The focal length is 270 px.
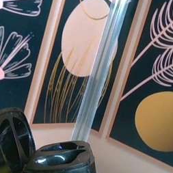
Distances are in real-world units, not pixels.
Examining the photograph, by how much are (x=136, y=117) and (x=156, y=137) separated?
0.087 m

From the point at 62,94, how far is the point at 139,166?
327 mm

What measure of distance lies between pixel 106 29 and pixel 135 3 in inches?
4.73

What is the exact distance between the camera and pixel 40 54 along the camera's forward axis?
73.0 cm

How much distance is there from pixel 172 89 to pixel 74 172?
781 mm

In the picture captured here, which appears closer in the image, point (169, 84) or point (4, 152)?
point (4, 152)

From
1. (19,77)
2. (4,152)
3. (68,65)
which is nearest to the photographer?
(4,152)

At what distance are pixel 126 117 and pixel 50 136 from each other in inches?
9.94

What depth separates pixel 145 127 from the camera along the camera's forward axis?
84.3cm

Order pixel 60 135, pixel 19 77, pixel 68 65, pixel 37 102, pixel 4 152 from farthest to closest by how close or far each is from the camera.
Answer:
pixel 60 135 > pixel 68 65 > pixel 37 102 > pixel 19 77 > pixel 4 152

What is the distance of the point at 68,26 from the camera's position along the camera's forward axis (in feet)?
2.572

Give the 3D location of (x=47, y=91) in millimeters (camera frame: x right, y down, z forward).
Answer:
(-115, 14, 789)

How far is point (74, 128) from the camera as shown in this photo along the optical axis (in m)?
0.950

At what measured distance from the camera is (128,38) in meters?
0.903

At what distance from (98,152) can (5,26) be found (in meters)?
0.530

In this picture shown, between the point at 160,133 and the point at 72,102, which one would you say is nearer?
the point at 160,133

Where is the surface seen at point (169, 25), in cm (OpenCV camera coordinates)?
(24.4, -18.0, 82.9)

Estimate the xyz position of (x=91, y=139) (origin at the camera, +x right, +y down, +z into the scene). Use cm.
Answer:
(1.6, 18.6, 95.1)

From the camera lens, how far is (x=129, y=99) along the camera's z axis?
882 millimetres

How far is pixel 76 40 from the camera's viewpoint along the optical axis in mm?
828

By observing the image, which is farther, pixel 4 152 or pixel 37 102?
pixel 37 102

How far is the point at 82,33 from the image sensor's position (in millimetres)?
840

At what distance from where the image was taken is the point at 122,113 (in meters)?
0.891
